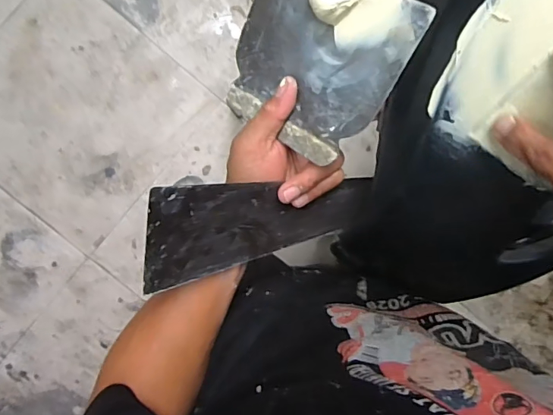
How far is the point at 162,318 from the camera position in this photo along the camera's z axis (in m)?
0.37

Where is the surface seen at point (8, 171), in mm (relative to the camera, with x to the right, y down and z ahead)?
(-750, -99, 1260)

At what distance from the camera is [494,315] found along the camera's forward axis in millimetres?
1520

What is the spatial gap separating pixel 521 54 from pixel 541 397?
20.6cm

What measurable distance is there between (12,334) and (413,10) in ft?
4.52

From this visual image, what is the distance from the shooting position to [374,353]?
1.059 feet

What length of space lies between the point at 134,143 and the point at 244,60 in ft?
3.52

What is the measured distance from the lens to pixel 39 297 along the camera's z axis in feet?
4.18

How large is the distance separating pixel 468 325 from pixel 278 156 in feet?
0.69

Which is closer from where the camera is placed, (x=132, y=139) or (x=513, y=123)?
(x=513, y=123)

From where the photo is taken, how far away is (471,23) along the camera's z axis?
0.27 meters

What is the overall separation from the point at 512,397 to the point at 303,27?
258mm

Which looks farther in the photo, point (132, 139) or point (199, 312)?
point (132, 139)

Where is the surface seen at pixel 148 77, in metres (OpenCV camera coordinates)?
(-0.377, -0.378, 1.346)

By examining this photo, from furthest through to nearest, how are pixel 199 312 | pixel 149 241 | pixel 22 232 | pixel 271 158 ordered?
1. pixel 22 232
2. pixel 199 312
3. pixel 271 158
4. pixel 149 241

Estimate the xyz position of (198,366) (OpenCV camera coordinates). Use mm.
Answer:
(-65, 131, 374)

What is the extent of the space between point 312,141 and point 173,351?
19.6cm

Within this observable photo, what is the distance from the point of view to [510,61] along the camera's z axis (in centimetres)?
26.7

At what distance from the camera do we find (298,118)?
13.08 inches

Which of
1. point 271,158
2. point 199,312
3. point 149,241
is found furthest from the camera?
point 199,312

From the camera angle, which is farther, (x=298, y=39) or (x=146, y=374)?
(x=146, y=374)

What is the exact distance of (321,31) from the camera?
311 millimetres

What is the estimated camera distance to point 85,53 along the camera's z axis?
130.4 centimetres
